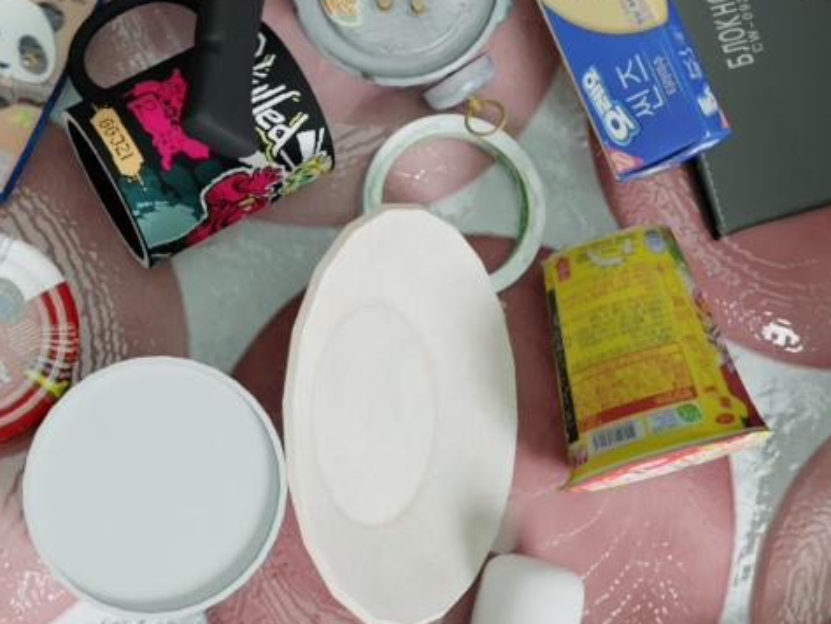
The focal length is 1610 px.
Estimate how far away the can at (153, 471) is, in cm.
68.2
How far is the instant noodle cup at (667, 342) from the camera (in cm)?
77.8
